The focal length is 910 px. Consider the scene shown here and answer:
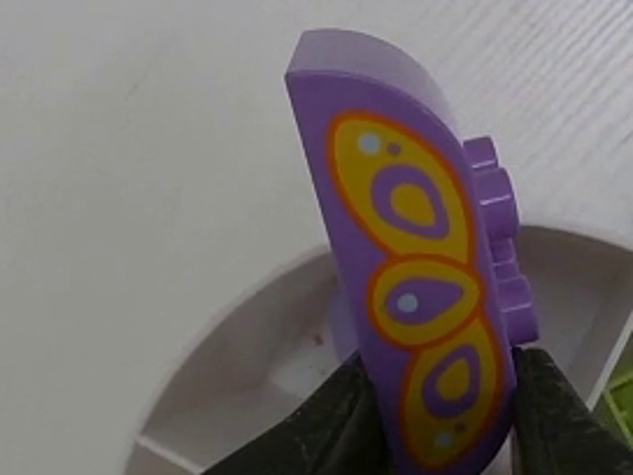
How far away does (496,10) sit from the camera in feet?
0.83

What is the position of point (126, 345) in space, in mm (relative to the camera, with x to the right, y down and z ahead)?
(-54, 32, 281)

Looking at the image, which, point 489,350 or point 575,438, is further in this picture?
point 489,350

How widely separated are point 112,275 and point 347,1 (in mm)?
106

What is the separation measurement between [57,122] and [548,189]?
0.478 ft

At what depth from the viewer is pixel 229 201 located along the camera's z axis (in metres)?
0.27

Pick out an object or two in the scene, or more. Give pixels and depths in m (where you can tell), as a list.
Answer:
- lilac brick (413, 266): 0.117 m
- white dish (212, 383)

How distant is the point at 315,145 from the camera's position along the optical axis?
11.4cm

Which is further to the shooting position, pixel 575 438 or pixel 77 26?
pixel 77 26

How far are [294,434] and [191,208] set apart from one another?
17.6cm

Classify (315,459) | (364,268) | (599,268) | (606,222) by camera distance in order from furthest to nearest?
(606,222) → (599,268) → (364,268) → (315,459)

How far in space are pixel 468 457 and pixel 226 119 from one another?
168 millimetres

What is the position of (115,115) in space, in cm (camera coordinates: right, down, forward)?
(-5.7, -3.6, 28.2)

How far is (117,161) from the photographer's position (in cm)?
28.2

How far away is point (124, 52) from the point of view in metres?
0.28

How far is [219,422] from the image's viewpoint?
0.19 meters

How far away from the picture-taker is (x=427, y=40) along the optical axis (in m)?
0.26

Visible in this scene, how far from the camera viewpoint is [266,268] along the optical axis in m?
0.27
